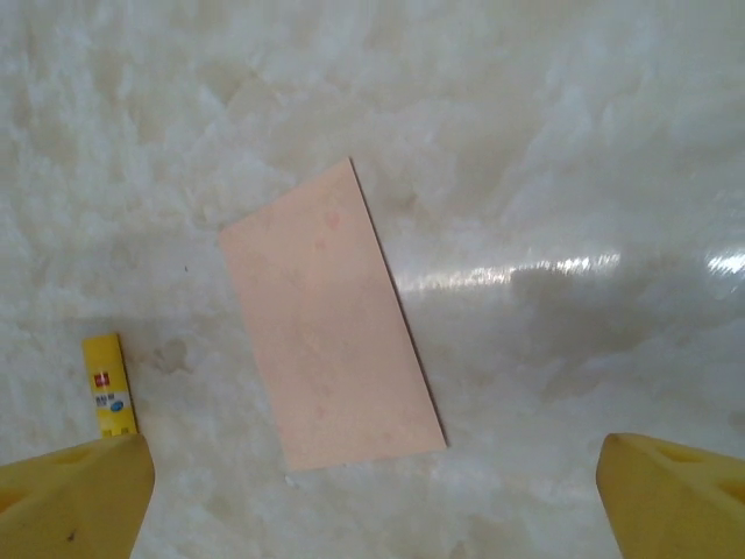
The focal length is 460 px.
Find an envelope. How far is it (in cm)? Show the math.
Location: (338, 361)
Opposite edges: (280, 197), (368, 459)
Apparent span = √((368 − 280)² + (459 − 197)²) = 276 px
Physical span ≈ 16.1 cm
Depth = focal length × physical span ÷ apparent span = 460 × 16.1 ÷ 276 = 26.8 cm
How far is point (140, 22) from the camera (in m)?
0.318
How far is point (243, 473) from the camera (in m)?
0.315
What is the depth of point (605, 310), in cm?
19.4
